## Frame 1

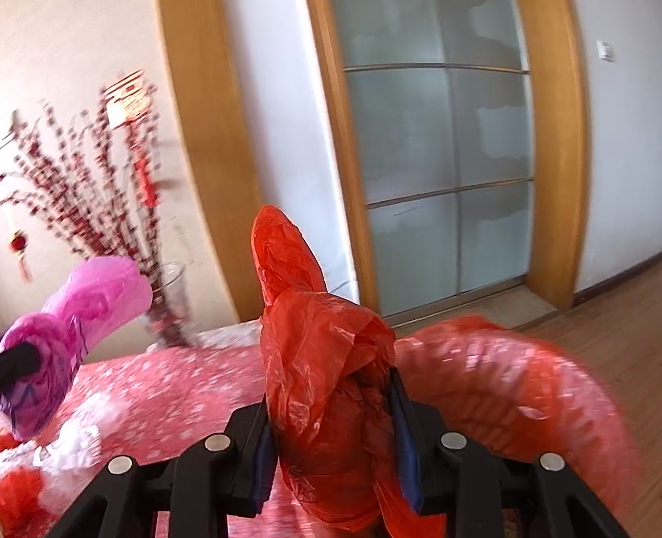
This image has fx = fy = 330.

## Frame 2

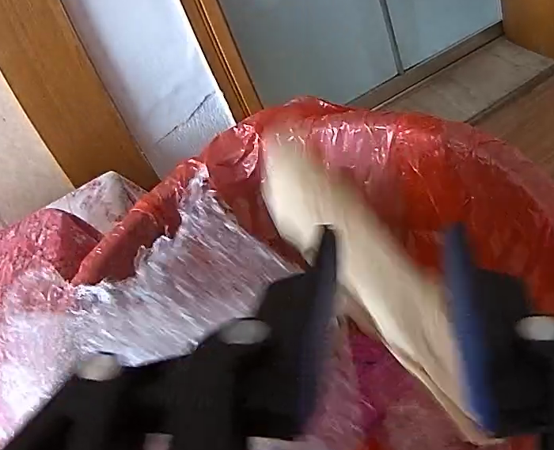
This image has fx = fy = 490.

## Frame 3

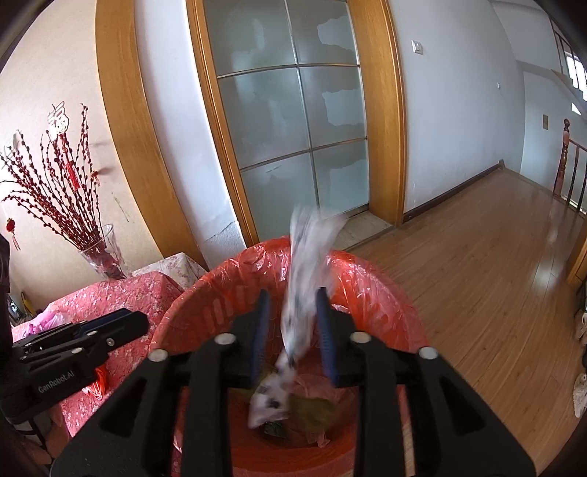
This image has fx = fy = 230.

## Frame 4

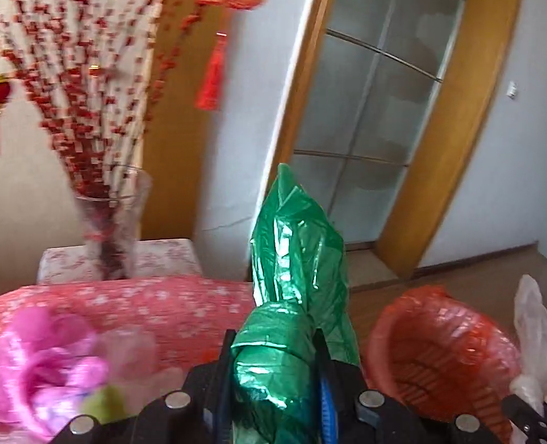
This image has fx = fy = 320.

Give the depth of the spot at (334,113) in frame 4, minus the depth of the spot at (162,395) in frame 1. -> 968 millimetres
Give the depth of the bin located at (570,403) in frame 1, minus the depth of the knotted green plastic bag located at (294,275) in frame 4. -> 117 millimetres
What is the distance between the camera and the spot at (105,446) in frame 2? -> 65 millimetres
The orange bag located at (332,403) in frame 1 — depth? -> 86 millimetres
